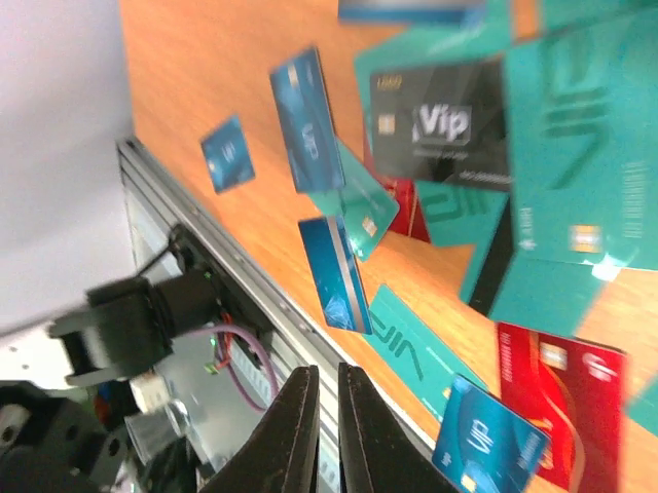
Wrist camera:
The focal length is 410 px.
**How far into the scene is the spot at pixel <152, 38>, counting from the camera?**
~16.2in

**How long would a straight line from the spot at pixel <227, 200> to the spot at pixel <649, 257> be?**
~12.9in

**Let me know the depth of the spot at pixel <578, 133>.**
~5.8in

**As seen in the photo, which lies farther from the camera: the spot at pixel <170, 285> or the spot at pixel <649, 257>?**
The spot at pixel <170, 285>

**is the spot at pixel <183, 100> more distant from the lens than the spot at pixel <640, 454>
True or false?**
True

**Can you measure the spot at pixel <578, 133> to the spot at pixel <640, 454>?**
~5.3in

